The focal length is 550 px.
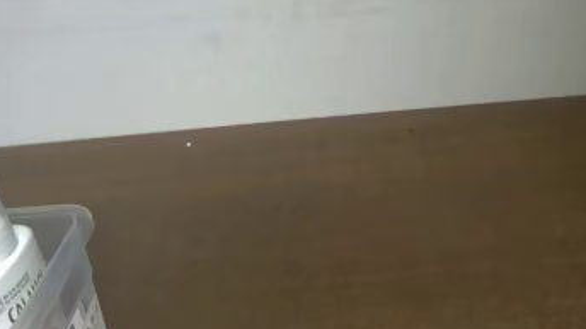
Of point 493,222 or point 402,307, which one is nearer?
point 402,307

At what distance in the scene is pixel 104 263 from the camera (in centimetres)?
42.2

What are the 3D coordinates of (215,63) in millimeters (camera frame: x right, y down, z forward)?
(-82, -108, 600)

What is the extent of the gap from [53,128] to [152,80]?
0.13 meters

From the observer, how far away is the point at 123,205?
495mm

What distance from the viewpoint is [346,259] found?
0.40 metres

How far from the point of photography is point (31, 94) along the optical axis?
2.023 ft

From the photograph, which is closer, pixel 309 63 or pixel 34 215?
pixel 34 215

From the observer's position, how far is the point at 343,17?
578 millimetres

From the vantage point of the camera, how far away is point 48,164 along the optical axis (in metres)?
0.59

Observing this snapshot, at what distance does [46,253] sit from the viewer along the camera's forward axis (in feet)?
0.98

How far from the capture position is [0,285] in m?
0.25

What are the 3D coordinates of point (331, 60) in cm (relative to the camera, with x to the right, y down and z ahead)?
(4.2, -11.2, 59.9)

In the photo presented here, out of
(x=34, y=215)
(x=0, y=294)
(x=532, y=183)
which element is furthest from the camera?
(x=532, y=183)

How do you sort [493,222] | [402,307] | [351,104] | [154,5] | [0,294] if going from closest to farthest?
1. [0,294]
2. [402,307]
3. [493,222]
4. [154,5]
5. [351,104]

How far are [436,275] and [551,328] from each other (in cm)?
7.9

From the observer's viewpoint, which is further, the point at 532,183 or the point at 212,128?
the point at 212,128

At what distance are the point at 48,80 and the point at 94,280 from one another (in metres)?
0.29

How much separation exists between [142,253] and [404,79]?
13.37 inches

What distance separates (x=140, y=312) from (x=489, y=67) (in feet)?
1.46

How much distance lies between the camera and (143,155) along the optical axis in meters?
0.58

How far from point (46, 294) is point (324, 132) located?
0.38 meters

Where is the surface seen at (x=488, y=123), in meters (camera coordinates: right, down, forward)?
(0.204, -0.043, 0.570)
